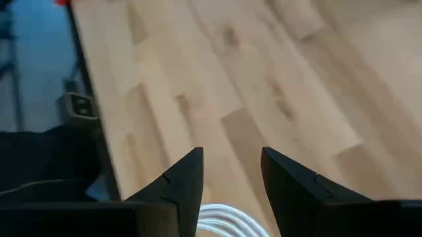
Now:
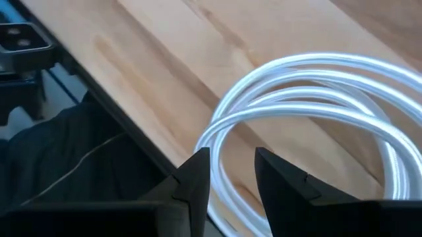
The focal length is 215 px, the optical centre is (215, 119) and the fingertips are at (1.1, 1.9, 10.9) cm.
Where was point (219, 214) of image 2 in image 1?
out of view
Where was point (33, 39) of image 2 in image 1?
[88, 110]
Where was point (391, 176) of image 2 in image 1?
out of view
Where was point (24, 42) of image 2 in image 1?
[83, 111]
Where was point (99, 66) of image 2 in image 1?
[121, 157]
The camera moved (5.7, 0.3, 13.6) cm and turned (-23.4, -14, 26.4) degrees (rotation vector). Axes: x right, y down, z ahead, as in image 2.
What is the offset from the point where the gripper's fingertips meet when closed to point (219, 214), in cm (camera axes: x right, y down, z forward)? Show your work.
In image 1: out of view, so can't triangulate
Depth ≈ 17.6 cm
Right of the camera = (x - centre x) × depth / focal length = (219 - 215) × 17.6 / 215 = 0.3 cm
Down from the camera = (y - centre y) × depth / focal length = (214 - 119) × 17.6 / 215 = 7.8 cm
Offset = (right, down, depth) - fingertips = (0.3, 7.8, 17.6) - (1.1, 1.9, 10.9) = (-0.8, 5.9, 6.7) cm
Between the fingers? no
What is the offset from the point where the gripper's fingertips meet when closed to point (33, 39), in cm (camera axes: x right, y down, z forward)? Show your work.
In image 1: (88, 110)
Lens distortion: small
With the camera's turn undone = (88, 110) rotated by (23.4, 14, -26.4) degrees = (135, 70)
Shift in x = 135 - 33 = 102 px
Pixels from centre = 135 - 215 = -80 px
Depth = (focal length × move right - pixels from centre × move ahead) / shift = (215 × 5.7 - (-80) × 13.6) / 102 = (1225.5 - (-1088)) / 102 = 2313.5 / 102 = 22.7 cm
Right of the camera ≈ -19.5 cm
Down from the camera ≈ -8.6 cm
Offset = (right, down, depth) - fingertips = (-19.5, -8.6, 22.7) - (1.1, 1.9, 10.9) = (-20.6, -10.5, 11.8) cm
Between the fingers? no
